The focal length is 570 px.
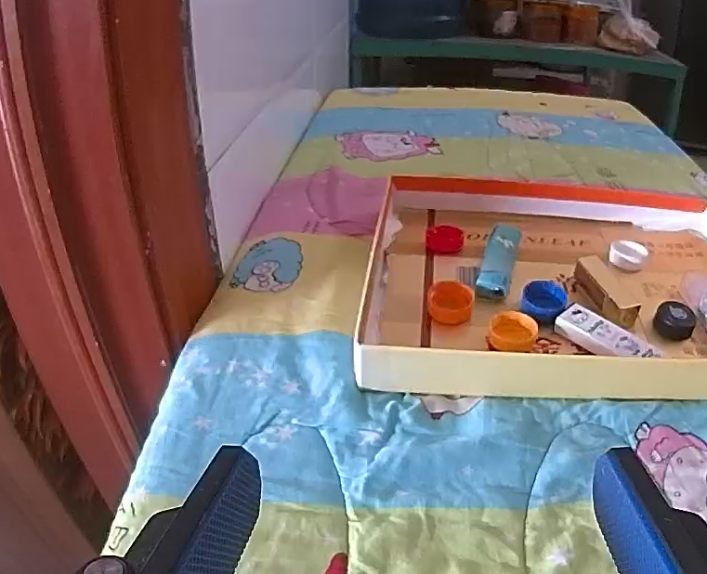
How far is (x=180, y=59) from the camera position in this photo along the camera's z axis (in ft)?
1.10

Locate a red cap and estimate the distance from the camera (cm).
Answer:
[445, 238], 42.3 cm

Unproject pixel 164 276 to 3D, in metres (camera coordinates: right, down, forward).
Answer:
(-0.120, -0.007, 0.353)

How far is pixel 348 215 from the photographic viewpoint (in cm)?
49.4

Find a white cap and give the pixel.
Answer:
(631, 254)

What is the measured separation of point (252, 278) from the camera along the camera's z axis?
1.373 feet

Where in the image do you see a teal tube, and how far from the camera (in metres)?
[497, 261], 0.393 metres

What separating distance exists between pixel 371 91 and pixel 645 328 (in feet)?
2.10

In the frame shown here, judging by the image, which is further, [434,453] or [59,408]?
[59,408]

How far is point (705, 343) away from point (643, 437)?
0.11m

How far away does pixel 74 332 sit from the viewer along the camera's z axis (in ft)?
1.18

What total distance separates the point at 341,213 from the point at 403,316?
0.16m

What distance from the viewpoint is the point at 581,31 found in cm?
121.4

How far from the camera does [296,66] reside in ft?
2.19

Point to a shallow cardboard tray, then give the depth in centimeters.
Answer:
(581, 381), 29.3 centimeters

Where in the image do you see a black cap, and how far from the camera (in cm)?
(674, 320), 33.7 cm

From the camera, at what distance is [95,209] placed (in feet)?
1.03

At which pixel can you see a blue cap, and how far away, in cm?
[543, 298], 36.9 cm

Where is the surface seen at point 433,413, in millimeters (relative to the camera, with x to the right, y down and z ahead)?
(42, 68, 301)

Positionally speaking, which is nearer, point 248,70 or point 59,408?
point 59,408

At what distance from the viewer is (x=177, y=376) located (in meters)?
0.34

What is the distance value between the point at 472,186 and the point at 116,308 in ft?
0.99

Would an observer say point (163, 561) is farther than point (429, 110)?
No
